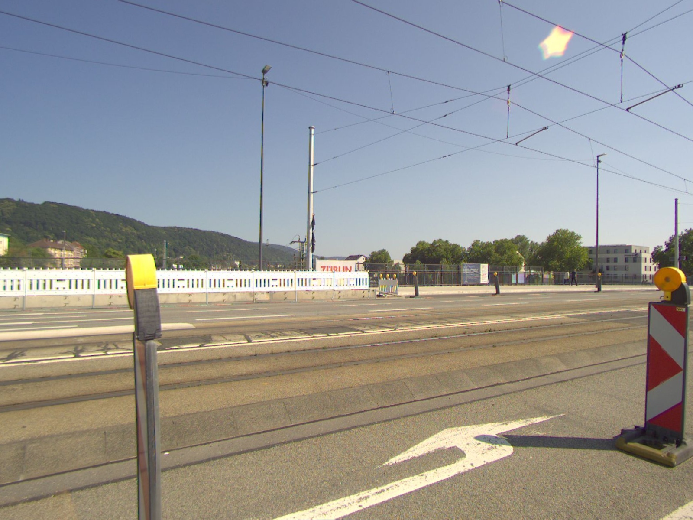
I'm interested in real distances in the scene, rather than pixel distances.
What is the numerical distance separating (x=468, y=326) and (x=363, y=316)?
269cm

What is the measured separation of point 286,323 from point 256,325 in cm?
64

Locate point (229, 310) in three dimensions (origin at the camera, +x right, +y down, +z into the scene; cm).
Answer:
(-383, 158, 1377)

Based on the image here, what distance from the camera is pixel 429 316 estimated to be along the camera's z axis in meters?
10.7

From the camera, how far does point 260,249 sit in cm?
2389

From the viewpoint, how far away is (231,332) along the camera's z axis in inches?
305

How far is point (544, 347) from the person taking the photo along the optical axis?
6.82 meters

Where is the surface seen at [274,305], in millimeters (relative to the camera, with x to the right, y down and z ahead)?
(-2774, 1661, 16221)

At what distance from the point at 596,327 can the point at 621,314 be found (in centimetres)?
349

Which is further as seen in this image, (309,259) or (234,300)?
(309,259)

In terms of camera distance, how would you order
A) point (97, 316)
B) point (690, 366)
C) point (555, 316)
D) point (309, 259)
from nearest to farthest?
point (690, 366), point (555, 316), point (97, 316), point (309, 259)

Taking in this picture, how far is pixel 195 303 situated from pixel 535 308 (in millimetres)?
12432

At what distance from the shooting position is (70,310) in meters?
13.7

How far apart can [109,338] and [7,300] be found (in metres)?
10.9

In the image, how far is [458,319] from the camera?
1009 centimetres

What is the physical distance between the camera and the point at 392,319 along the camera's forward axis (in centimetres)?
1003

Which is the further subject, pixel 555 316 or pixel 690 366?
pixel 555 316

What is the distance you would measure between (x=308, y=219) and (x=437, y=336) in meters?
18.4

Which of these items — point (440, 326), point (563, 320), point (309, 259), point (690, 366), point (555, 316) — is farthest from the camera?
point (309, 259)

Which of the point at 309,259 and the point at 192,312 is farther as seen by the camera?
the point at 309,259

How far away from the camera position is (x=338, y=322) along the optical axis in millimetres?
9604

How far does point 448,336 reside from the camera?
7765 mm

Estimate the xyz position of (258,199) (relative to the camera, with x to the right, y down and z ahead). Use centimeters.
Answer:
(-495, -325, 2384)
